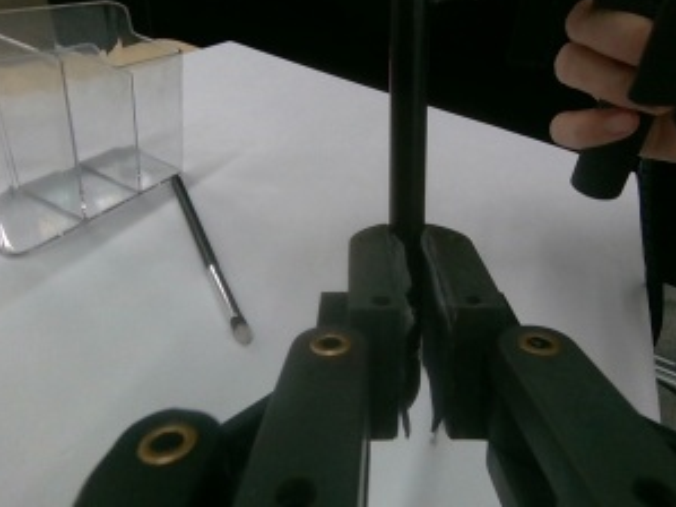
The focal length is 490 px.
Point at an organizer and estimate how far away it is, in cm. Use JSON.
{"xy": [37, 91], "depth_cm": 22.1}
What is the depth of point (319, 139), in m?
0.432
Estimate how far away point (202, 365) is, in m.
0.219
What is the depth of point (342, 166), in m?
0.398
